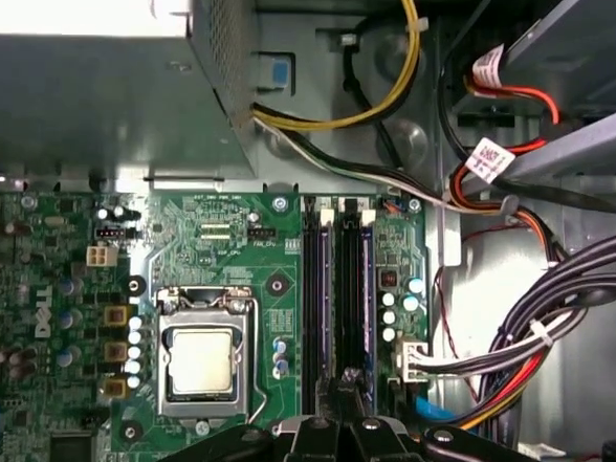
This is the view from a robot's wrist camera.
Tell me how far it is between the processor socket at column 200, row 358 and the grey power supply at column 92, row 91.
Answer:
distance from the processor socket at column 200, row 358 to the grey power supply at column 92, row 91 is roughly 14.3 cm
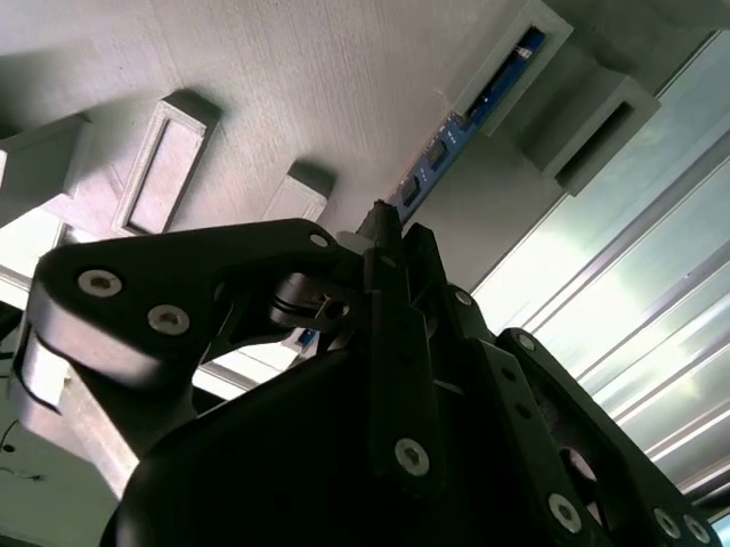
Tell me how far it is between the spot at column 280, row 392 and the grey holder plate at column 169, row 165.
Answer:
distance from the spot at column 280, row 392 to the grey holder plate at column 169, row 165 is roughly 11.4 cm
